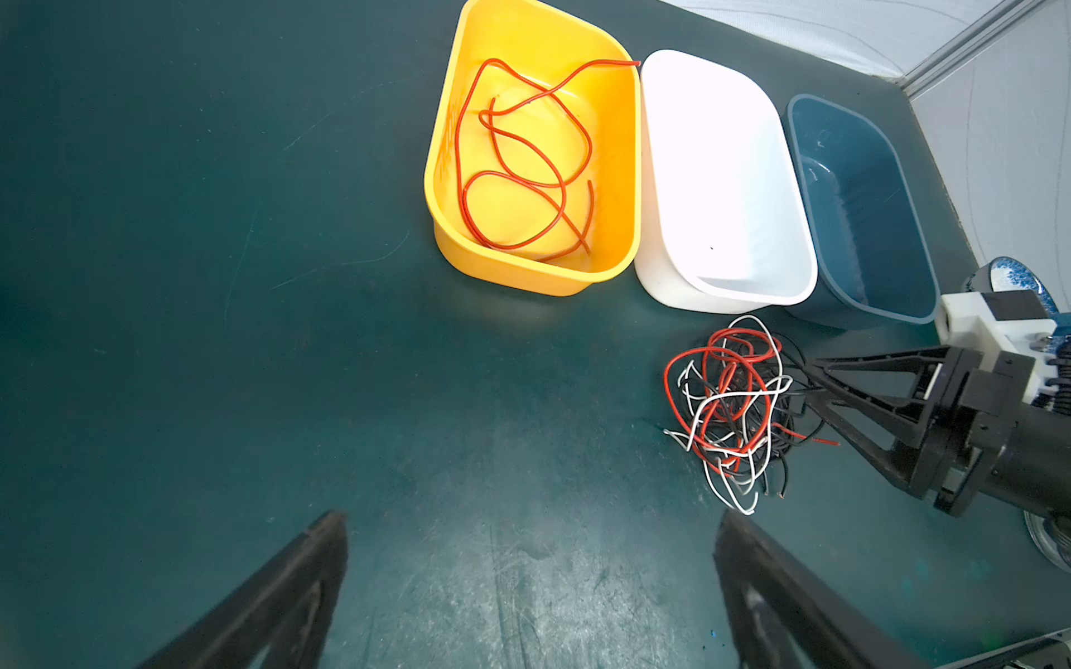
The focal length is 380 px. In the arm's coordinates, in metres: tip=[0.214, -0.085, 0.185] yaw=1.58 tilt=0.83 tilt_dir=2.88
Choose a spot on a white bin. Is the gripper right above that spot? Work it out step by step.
White bin: pixel (727, 249)
Where the gripper would land: (449, 489)
Offset right in the picture ≈ 0.279 m
Offset up in the picture ≈ 0.216 m
Picture right, in the arm's axes = (cos(yaw), sin(yaw)) = (cos(1.58), sin(1.58)) = (-0.009, 1.000)
Picture up, in the arm's axes = (-sin(yaw), cos(yaw)) = (-1.000, -0.009)
Move = offset right · picture right + offset up · picture up = 0.279 · (-0.009, 1.000) + 0.216 · (-1.000, -0.009) = (-0.219, 0.277) m
Goal = tip + move = (0.214, -0.085) + (-0.219, 0.277) = (-0.005, 0.192) m
Length of the move = √((-0.219)² + 0.277²) = 0.353 m
Lined up (within 0.02 m)? 0.353 ≥ 0.02, so no
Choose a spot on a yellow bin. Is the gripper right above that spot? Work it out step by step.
Yellow bin: pixel (526, 33)
Where the gripper would land: (449, 489)
Offset right in the picture ≈ 0.042 m
Offset up in the picture ≈ 0.369 m
Picture right, in the arm's axes = (cos(yaw), sin(yaw)) = (cos(1.58), sin(1.58)) = (-0.009, 1.000)
Picture up, in the arm's axes = (-sin(yaw), cos(yaw)) = (-1.000, -0.009)
Move = offset right · picture right + offset up · picture up = 0.042 · (-0.009, 1.000) + 0.369 · (-1.000, -0.009) = (-0.369, 0.039) m
Goal = tip + move = (0.214, -0.085) + (-0.369, 0.039) = (-0.155, -0.046) m
Length of the move = √((-0.369)² + 0.039²) = 0.371 m
Lined up (within 0.02 m)? 0.371 ≥ 0.02, so no
